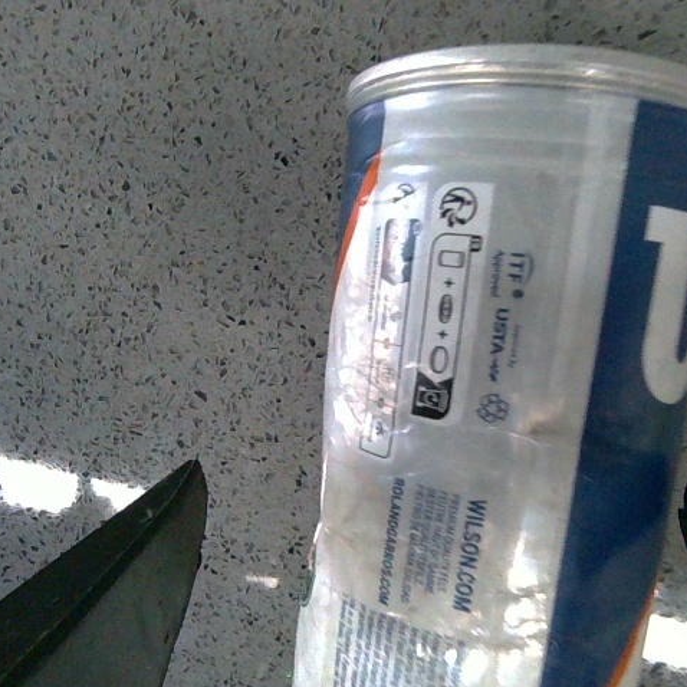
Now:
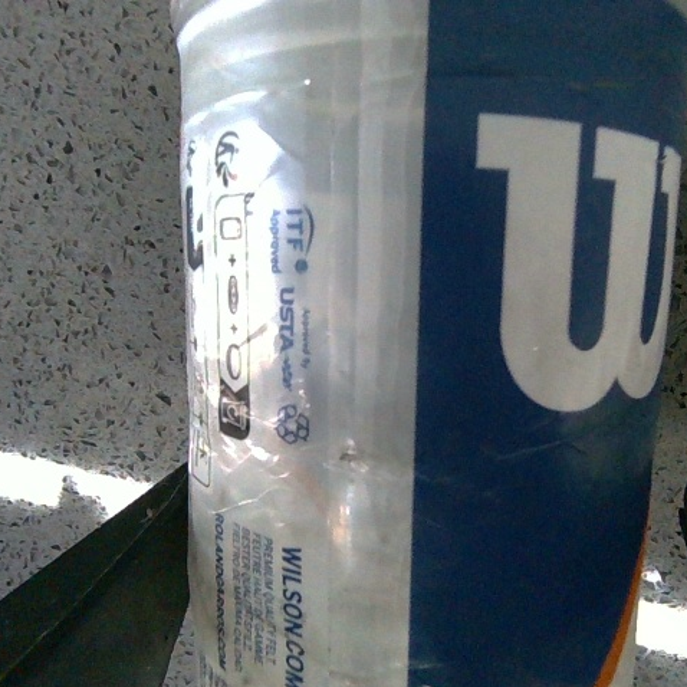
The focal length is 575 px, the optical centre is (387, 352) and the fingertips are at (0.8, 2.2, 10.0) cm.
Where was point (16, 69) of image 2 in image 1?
[85, 121]
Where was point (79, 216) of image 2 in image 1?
[133, 242]
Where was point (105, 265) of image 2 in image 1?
[154, 283]
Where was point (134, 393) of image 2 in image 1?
[175, 390]
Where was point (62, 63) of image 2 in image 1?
[123, 117]
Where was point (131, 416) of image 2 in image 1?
[172, 410]
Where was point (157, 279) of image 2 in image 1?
[198, 295]
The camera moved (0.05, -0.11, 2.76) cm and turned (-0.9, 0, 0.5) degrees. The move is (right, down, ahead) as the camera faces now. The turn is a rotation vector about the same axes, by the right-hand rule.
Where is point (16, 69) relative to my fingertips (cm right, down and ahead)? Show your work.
Match in image 1: (85, 121)
Lens distortion: small
With the camera's turn undone = (85, 121) rotated by (0.9, 0, -0.5) degrees = (81, 113)
Parallax in x = 81 - 16 = 65 px
Pixels from centre = 81 - 387 = -306 px
Depth = (focal length * move right - pixels from centre * move ahead) / parallax = (575 * 0.05 - (-306) * 2.76) / 65 = (28.75 - (-844.56)) / 65 = 873.31 / 65 = 13.4 cm
Right of the camera ≈ -8.8 cm
Down from the camera ≈ -6.7 cm
From the fingertips = (right, down, depth) - fingertips = (-8.8, -6.7, 13.4) - (0.8, 2.2, 10.0) = (-9.6, -8.9, 3.4) cm
If I closed now, would that point be between the fingertips? no
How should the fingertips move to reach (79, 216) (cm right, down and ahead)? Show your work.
Match in image 1: (133, 242)
Lens distortion: small
With the camera's turn undone = (133, 242) rotated by (0.9, 0, -0.5) degrees = (131, 235)
Parallax in x = 131 - 79 = 52 px
Pixels from centre = 131 - 387 = -256 px
Depth = (focal length * move right - pixels from centre * move ahead) / parallax = (575 * 0.05 - (-256) * 2.76) / 52 = (28.75 - (-706.56)) / 52 = 735.31 / 52 = 14.1 cm
Right of the camera = (x - centre x) * depth / focal length = (79 - 387) * 14.1 / 575 = -7.6 cm
Down from the camera = (y - centre y) * depth / focal length = (216 - 352) * 14.1 / 575 = -3.3 cm
From the fingertips = (right, down, depth) - fingertips = (-7.6, -3.3, 14.1) - (0.8, 2.2, 10.0) = (-8.4, -5.5, 4.1) cm
If I closed now, would that point be between the fingertips? no
